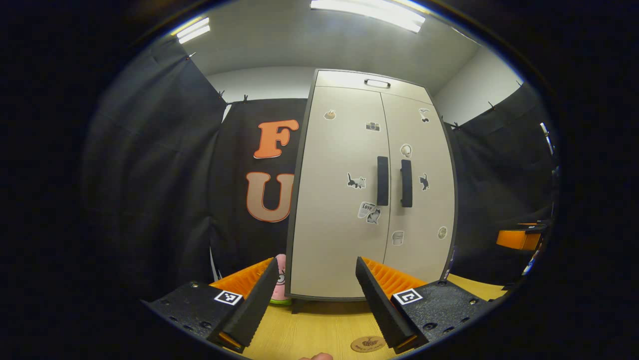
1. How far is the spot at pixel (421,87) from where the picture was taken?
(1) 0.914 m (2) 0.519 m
(2)
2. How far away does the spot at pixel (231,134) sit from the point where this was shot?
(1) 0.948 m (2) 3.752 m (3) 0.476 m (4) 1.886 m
(1)
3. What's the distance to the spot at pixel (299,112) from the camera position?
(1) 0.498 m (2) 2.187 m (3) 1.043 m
(3)
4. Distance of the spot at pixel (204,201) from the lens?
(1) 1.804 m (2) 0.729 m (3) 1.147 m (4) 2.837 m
(2)
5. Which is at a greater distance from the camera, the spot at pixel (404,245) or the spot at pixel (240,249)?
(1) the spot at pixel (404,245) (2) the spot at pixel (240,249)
(2)
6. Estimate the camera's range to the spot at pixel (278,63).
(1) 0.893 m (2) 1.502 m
(2)
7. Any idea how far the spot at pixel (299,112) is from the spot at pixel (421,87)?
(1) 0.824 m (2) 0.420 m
(1)
